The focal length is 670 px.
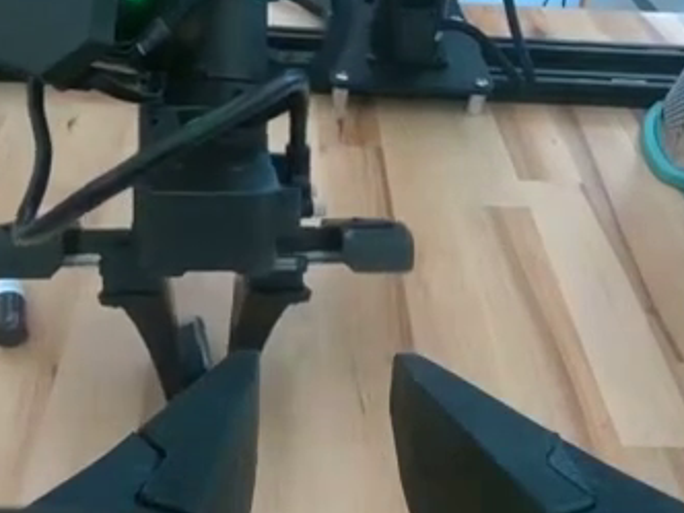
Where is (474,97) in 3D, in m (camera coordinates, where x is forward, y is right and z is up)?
(0.524, 0.100, 0.121)

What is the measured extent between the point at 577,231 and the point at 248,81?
0.271 m

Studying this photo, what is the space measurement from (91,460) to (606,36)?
1.905ft

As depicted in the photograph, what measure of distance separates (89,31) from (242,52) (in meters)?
0.075

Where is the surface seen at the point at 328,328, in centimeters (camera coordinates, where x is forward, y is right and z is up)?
(36.2, -0.8, -3.9)

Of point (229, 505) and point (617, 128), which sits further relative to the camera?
point (617, 128)

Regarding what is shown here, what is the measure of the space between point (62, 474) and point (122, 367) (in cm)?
6.1

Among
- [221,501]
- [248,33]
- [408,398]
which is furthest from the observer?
[248,33]

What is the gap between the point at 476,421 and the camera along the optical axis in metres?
0.080

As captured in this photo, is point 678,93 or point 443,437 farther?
point 678,93

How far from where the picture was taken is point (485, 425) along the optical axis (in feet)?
0.257

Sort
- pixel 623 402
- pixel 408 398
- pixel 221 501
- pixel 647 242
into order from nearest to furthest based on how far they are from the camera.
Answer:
pixel 221 501, pixel 408 398, pixel 623 402, pixel 647 242

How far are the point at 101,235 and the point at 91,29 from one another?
11.0cm

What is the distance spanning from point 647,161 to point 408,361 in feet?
1.513

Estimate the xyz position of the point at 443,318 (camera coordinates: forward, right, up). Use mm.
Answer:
(378, 55, -34)

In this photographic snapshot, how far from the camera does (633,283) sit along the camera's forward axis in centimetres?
41.4

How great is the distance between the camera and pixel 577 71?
57.2 cm

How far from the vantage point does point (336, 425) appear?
321 millimetres

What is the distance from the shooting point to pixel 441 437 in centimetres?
8.3

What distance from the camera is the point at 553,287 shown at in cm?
40.5

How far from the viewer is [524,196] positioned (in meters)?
0.465

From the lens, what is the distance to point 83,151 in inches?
17.75

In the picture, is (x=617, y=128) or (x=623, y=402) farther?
(x=617, y=128)
